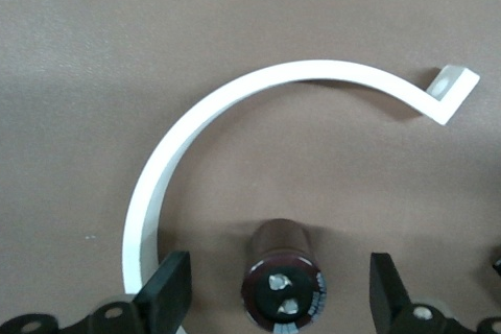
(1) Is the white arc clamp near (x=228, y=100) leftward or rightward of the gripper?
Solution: left
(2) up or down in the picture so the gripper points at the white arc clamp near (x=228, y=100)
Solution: up
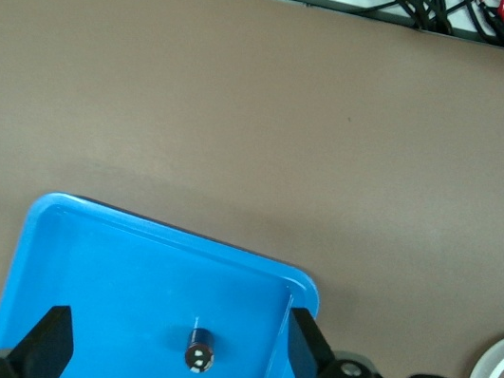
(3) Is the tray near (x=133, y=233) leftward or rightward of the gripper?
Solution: left
